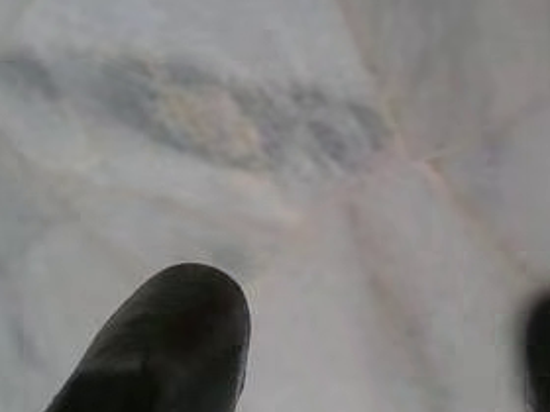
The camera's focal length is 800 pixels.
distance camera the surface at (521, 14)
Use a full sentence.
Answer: From the look of it, the surface at (521, 14) is 61.9 cm from the camera.
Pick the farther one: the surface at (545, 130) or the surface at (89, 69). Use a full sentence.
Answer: Between the surface at (89, 69) and the surface at (545, 130), the one that lies farther from the camera is the surface at (89, 69).
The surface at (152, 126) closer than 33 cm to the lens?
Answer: No
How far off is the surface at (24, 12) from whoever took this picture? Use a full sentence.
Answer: The surface at (24, 12) lies at roughly 76.3 cm from the camera.
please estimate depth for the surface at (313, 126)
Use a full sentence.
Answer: The distance between the lens and the surface at (313, 126) is 66.7 cm.
